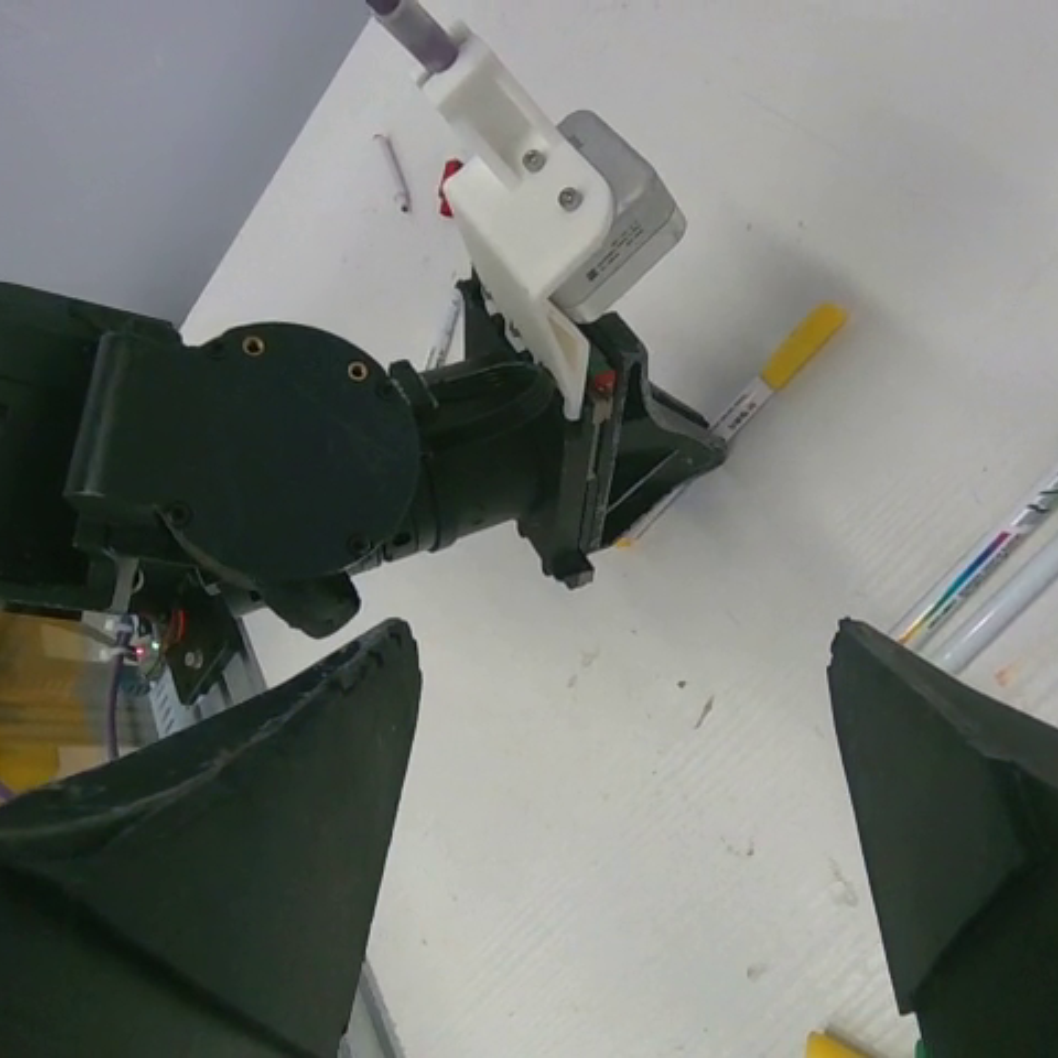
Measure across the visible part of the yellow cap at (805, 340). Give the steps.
True size ~ 4.3 cm
Endpoints: (765, 381), (838, 308)
Size in pixels = sqrt((838 - 765)**2 + (381 - 308)**2) = 103 px
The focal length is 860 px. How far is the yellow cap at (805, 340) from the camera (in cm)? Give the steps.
Distance = focal length * true size / size in pixels = 860 * 4.3 / 103 = 35.9 cm
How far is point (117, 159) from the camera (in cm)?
71.5
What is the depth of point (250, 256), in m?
0.700
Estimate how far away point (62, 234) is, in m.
0.732
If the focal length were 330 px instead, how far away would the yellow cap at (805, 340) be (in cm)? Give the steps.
Distance = focal length * true size / size in pixels = 330 * 4.3 / 103 = 13.8 cm
